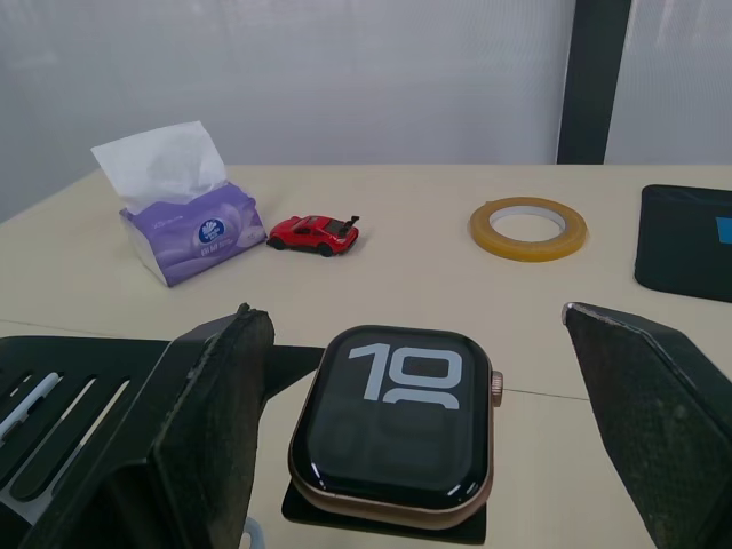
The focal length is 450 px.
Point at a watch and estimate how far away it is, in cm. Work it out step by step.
Location: (392, 443)
Edge pixels: (302, 411), (492, 438)
Apparent size = √((492 - 302)² + (438 - 411)²) = 192 px
Actual size ≈ 3.5 cm
Depth = focal length × actual size / apparent size = 450 × 3.5 / 192 = 8.2 cm
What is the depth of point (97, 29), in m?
0.802
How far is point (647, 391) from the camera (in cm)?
7.2
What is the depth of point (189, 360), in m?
0.070
